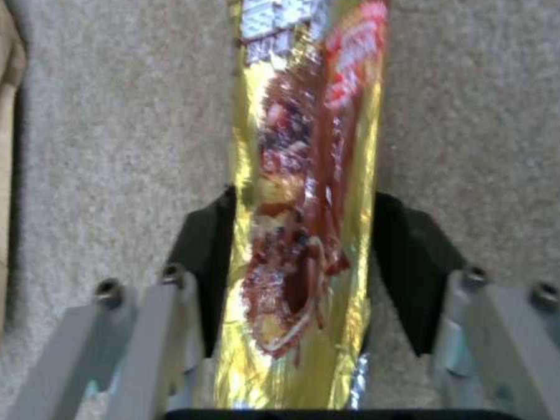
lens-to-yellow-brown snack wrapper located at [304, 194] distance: 4.5 in
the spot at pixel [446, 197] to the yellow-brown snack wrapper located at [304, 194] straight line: 2.5 in
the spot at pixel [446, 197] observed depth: 5.0 in
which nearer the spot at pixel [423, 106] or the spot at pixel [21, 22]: the spot at pixel [423, 106]
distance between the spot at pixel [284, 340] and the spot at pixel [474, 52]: 4.5 in
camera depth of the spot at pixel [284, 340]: 4.5 in
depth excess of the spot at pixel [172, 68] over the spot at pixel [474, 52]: 1.2 in
